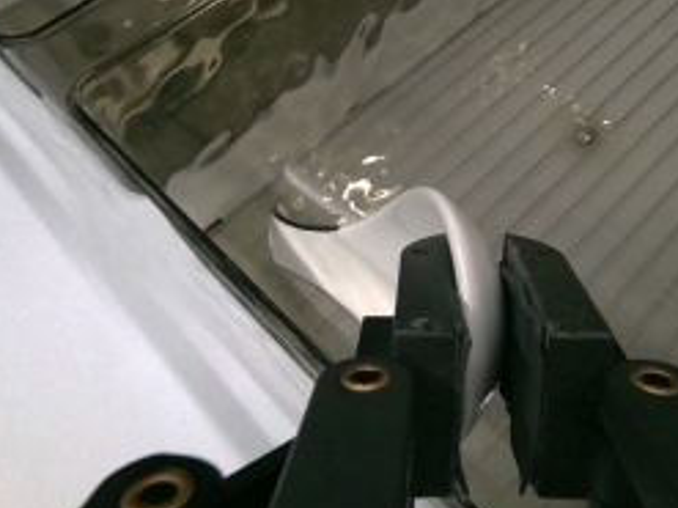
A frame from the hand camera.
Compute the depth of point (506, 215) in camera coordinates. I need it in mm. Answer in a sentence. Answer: From where the picture was taken, point (506, 215) is about 201 mm away.
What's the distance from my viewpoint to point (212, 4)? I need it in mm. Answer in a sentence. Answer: From the lens, point (212, 4) is about 185 mm away.
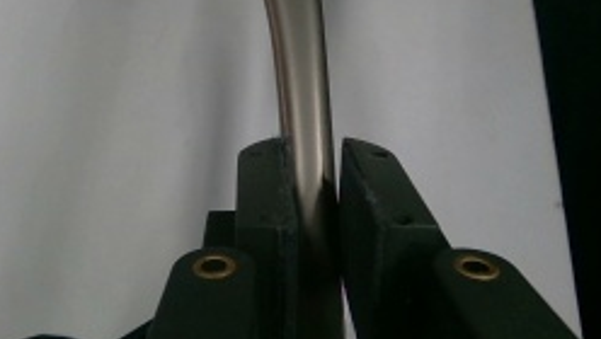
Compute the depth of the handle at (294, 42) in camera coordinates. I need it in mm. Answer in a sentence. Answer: From where the picture was taken, the handle at (294, 42) is about 109 mm away.
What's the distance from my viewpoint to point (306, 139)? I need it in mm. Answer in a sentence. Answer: From the lens, point (306, 139) is about 99 mm away.
